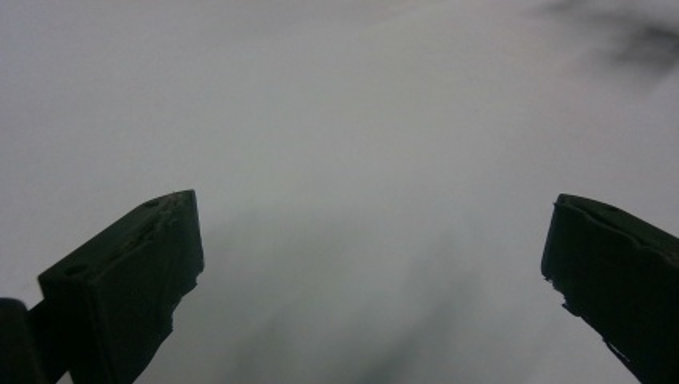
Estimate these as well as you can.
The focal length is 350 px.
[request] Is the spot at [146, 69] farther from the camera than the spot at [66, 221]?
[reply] Yes
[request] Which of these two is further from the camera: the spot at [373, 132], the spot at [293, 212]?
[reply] The spot at [373, 132]
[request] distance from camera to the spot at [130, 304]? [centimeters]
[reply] About 6.2 centimetres
